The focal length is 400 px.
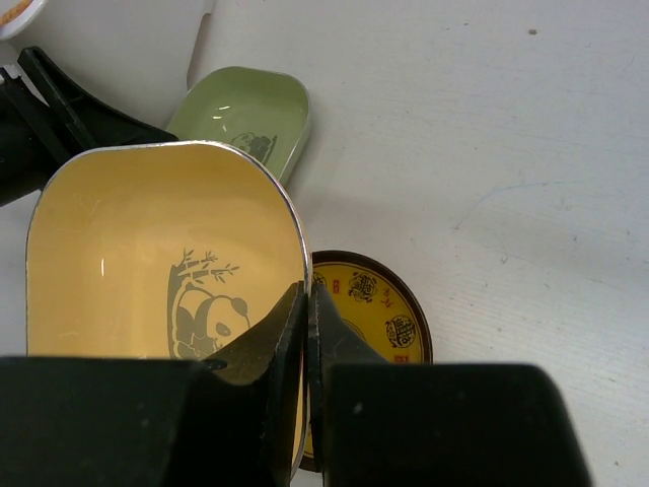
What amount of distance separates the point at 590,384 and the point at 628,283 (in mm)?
68

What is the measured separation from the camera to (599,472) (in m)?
0.223

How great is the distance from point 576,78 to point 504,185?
10.2 centimetres

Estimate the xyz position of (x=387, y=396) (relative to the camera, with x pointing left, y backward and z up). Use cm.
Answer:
(-0.5, -3.2, -1.2)

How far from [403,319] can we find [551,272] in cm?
10.3

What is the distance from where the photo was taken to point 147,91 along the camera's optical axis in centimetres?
36.4

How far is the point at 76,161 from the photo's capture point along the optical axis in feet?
0.554

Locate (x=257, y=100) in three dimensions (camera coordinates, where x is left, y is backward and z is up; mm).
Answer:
(65, -381, 143)

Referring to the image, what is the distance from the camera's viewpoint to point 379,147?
33.6 centimetres

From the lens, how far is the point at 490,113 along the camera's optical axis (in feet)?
1.028

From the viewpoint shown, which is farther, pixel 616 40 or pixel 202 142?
pixel 616 40

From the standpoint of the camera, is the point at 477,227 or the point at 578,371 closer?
the point at 578,371

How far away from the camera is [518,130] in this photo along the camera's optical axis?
0.301 metres

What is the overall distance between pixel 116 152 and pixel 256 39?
1.058 ft

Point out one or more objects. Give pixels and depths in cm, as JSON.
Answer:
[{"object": "green plate", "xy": [243, 107], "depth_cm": 38.7}, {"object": "dark plate", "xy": [380, 299], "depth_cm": 29.0}, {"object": "squarish plate", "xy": [152, 254], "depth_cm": 19.7}]

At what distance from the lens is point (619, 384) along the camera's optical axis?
23.3 cm

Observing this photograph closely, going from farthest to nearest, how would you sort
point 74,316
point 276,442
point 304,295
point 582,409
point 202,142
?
point 582,409, point 74,316, point 202,142, point 304,295, point 276,442

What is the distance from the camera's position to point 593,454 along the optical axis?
0.743 ft
